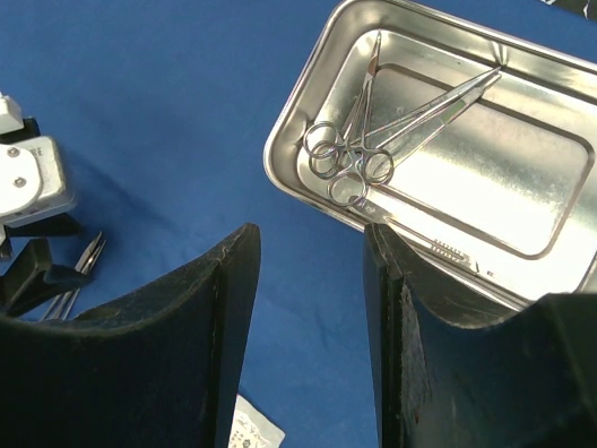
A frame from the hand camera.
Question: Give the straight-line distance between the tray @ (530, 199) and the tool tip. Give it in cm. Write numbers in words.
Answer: Twenty-two centimetres.

